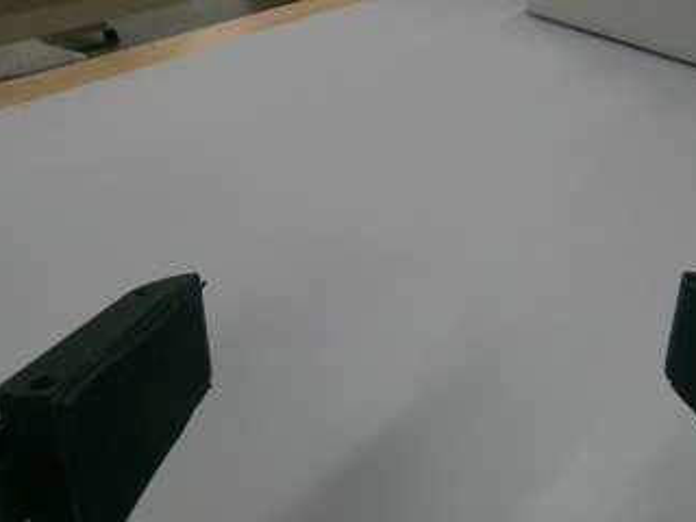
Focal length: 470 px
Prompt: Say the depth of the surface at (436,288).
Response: Around 7.7 inches.

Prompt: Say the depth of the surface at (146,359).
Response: Around 2.9 inches.

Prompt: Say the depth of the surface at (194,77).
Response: Around 13.5 inches.

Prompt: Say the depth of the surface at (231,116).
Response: Around 12.0 inches.

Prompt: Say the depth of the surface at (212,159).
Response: Around 10.7 inches.

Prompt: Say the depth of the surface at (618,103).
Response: Around 11.7 inches.

